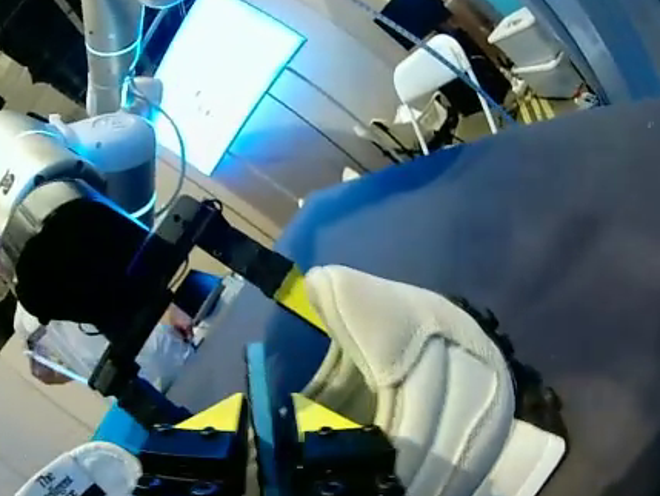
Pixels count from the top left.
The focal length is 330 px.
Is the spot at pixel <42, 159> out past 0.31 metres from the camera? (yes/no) No
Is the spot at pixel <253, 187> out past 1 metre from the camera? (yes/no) Yes
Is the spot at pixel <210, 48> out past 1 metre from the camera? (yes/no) Yes
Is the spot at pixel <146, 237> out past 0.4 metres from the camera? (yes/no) No
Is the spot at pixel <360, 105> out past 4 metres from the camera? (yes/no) No
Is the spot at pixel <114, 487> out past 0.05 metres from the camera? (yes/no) Yes
